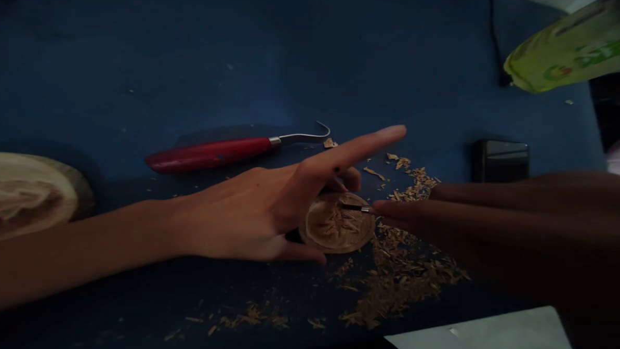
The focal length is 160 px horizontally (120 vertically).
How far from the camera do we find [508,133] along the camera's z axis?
23.8 centimetres

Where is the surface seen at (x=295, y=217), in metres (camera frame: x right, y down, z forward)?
(-0.008, 0.032, 0.088)

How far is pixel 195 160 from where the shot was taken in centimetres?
12.3

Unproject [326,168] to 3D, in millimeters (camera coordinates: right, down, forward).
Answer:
(7, -3, 72)

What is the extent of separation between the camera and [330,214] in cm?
15.3

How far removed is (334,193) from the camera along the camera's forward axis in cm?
15.4

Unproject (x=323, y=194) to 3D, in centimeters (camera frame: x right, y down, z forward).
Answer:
(1.3, 2.5, 15.3)

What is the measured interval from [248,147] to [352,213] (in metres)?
0.125

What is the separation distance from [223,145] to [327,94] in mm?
136

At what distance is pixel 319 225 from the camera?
15.8 cm

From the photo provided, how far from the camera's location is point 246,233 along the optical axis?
94mm

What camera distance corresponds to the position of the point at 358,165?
18.1 cm

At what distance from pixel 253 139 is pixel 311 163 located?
85 mm

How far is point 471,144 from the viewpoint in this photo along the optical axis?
0.223 meters

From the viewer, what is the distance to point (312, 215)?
15.6cm
